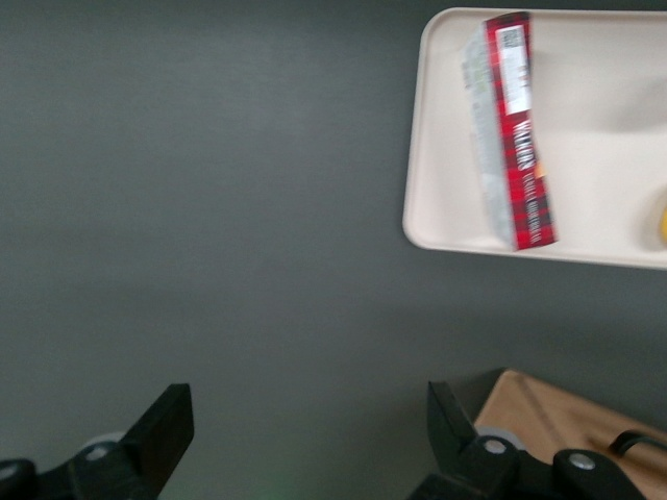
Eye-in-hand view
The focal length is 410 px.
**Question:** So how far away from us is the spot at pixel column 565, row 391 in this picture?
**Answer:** Somewhere near 519 mm.

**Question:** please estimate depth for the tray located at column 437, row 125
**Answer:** 461 mm, roughly.

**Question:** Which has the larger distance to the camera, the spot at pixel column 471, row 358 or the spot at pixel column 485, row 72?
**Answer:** The spot at pixel column 471, row 358, I'd say.

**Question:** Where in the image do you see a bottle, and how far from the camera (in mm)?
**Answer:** I can't find the bottle in this picture.

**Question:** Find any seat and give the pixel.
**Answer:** I don't see any seat in this image.

